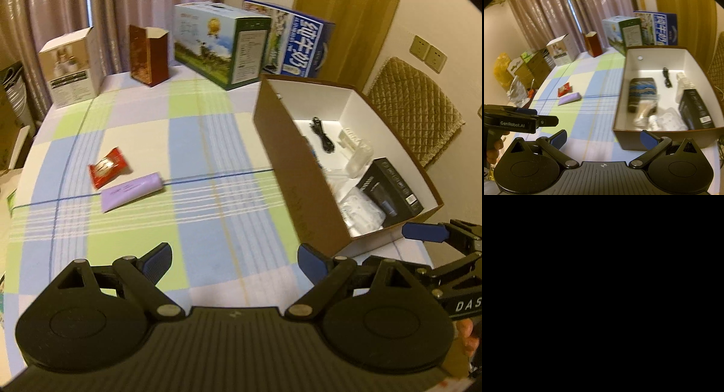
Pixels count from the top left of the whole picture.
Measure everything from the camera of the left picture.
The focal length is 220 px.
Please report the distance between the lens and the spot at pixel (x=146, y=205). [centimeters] 32.6
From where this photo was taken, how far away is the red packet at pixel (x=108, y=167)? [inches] 12.8
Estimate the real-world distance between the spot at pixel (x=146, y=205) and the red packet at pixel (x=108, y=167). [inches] 3.7
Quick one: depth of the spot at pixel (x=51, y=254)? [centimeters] 25.0
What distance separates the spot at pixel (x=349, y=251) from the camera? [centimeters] 24.7
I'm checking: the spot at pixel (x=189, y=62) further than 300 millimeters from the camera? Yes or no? Yes.
